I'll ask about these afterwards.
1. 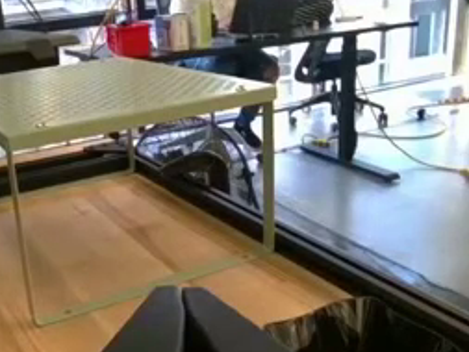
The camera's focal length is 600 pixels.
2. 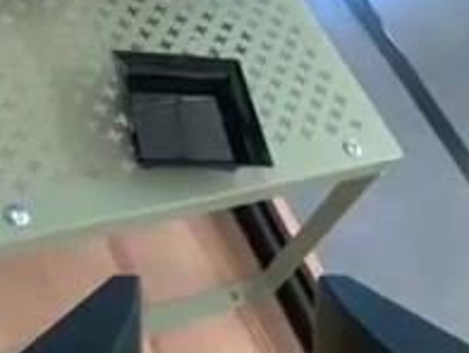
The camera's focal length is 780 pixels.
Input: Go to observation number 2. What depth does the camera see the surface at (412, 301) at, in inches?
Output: 68.8 in
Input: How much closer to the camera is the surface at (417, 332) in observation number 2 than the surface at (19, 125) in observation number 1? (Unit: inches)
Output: 13.3 in
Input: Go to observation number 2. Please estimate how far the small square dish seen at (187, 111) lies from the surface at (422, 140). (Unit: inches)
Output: 71.2 in
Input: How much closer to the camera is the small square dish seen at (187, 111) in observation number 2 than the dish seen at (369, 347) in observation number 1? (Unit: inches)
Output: 2.1 in
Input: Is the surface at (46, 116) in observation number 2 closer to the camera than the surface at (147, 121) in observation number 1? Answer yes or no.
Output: yes
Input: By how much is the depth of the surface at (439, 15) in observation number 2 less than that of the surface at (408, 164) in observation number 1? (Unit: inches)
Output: 43.0 in
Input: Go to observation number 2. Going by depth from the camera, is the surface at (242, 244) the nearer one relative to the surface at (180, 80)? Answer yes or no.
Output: no
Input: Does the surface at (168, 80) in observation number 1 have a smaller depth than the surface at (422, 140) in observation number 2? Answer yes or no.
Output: yes
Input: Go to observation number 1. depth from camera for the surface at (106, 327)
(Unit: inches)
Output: 17.4 in
